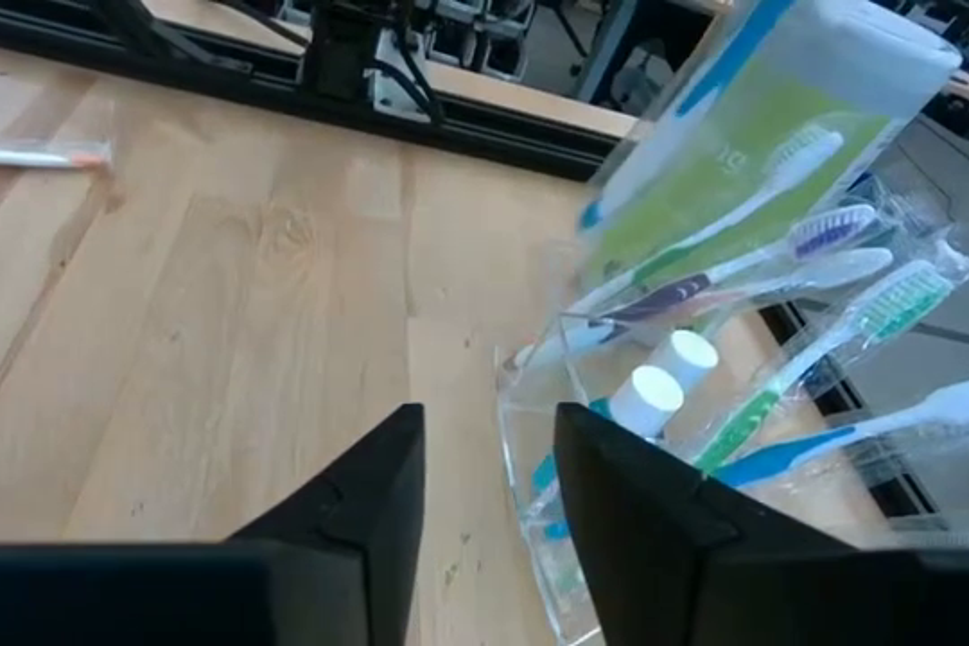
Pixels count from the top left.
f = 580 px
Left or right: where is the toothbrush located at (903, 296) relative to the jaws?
right
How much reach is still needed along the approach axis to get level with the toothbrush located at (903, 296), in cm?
8.8 cm
